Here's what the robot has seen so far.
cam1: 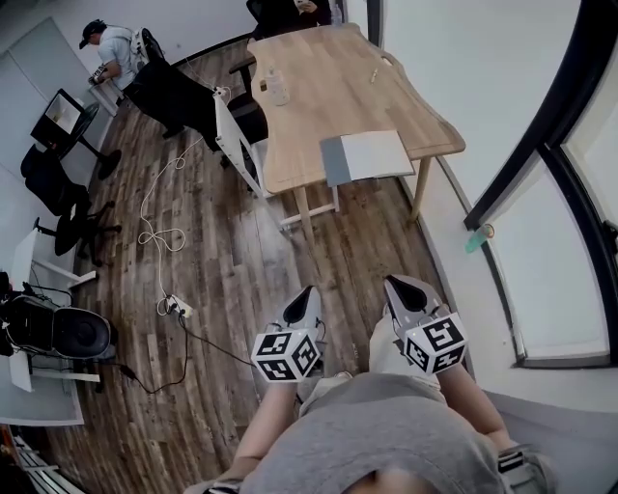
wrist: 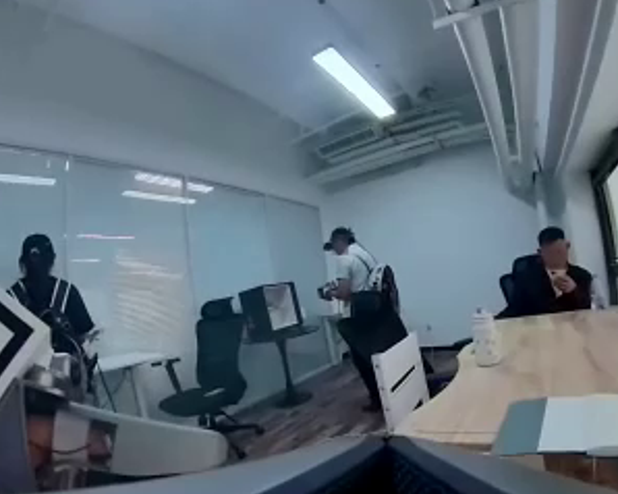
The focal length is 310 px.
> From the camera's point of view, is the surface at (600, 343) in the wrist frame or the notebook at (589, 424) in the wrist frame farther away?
surface at (600, 343) in the wrist frame
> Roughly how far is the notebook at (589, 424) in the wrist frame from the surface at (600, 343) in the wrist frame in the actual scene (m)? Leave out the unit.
0.58
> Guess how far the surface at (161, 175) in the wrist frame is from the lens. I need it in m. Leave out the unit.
2.87
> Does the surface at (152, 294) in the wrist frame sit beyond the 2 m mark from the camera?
Yes.
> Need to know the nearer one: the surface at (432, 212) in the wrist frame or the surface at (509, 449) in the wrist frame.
surface at (509, 449) in the wrist frame
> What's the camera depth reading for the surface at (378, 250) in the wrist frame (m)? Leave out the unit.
4.21
